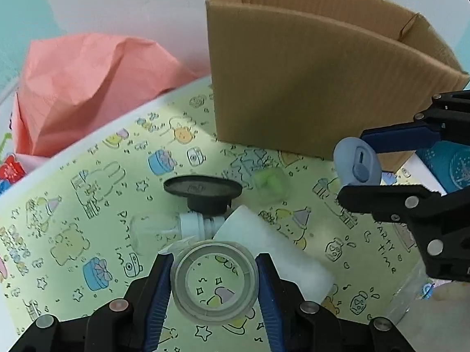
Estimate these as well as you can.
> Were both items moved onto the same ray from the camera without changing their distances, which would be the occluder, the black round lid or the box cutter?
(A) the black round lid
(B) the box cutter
B
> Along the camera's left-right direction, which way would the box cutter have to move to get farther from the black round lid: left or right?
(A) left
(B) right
B
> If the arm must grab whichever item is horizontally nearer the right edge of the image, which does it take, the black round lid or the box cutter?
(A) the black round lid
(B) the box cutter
B
